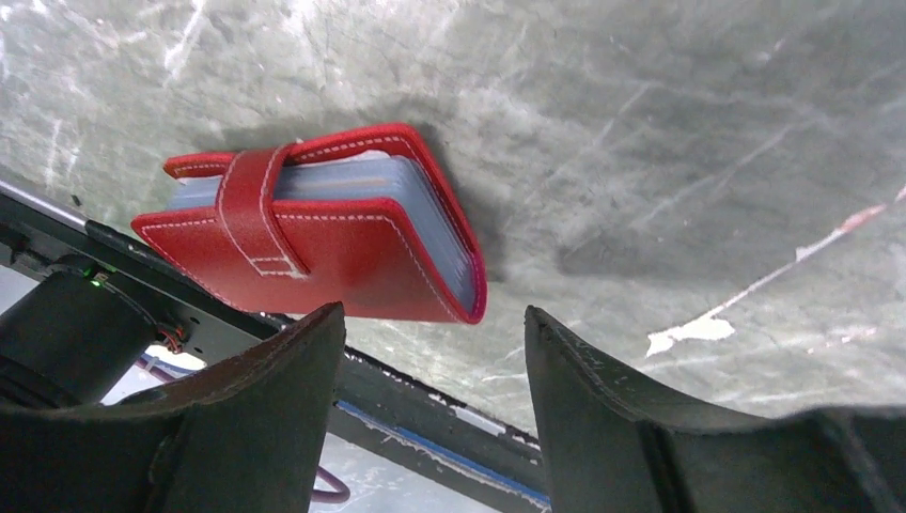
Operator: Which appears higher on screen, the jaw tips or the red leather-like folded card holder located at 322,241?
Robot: the red leather-like folded card holder located at 322,241
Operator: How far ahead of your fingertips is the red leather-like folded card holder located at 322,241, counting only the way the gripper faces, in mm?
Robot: about 5 mm
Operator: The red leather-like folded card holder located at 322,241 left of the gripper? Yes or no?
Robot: yes
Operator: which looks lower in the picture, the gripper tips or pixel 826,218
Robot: the gripper tips
